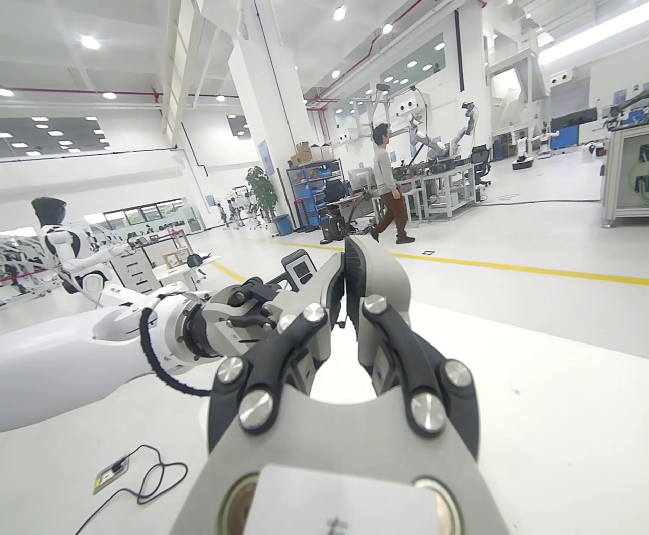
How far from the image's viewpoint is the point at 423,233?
139.68 inches

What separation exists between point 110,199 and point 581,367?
349.79 inches

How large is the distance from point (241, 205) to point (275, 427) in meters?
7.664

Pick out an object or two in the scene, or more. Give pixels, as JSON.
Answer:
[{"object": "looped black cable", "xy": [153, 366]}, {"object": "thin dark zip tie", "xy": [353, 210]}]

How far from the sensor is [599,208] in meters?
2.705

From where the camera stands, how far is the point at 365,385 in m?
0.472

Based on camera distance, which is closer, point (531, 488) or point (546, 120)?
point (531, 488)

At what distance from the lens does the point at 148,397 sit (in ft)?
5.072

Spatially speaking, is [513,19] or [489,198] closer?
[489,198]

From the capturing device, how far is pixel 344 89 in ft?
22.459

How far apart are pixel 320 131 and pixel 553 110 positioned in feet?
19.643

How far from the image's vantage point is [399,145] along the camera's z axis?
570.5cm

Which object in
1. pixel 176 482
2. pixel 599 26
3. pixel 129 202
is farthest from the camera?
pixel 129 202

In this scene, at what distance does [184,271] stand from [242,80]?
4.081 meters

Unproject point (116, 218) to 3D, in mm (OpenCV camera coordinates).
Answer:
(-6169, -871, 6116)

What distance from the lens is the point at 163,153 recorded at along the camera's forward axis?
656.6 cm

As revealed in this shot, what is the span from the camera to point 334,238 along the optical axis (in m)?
4.335

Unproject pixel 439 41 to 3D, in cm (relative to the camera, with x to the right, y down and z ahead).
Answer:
(231.8, -508.0, 550.0)
